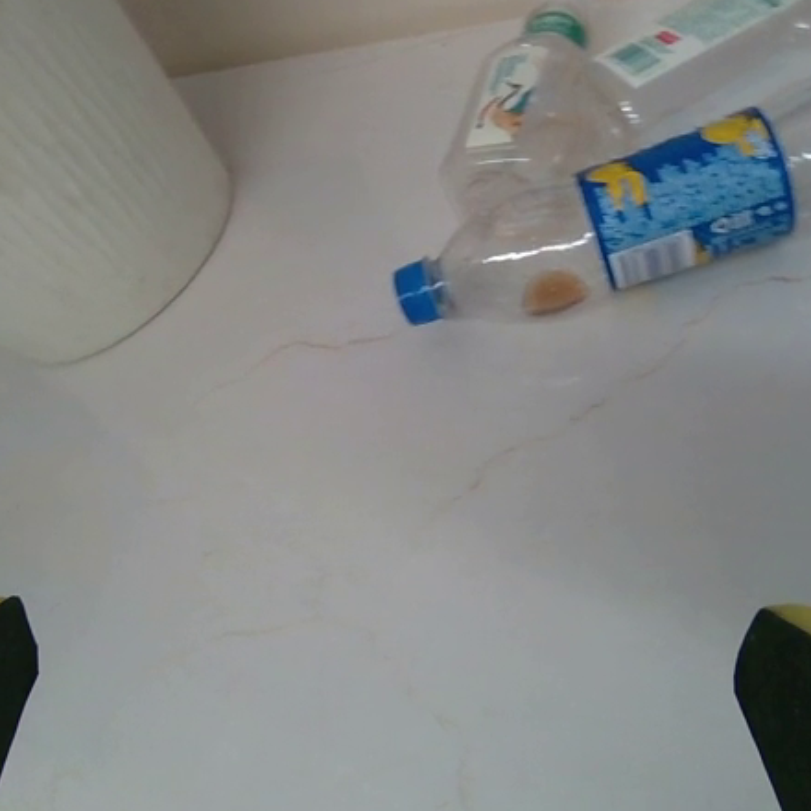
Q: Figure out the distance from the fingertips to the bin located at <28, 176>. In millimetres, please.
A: about 391 mm
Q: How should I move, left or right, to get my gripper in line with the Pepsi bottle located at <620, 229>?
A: right
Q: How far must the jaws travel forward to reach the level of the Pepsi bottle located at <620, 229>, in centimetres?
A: about 23 cm
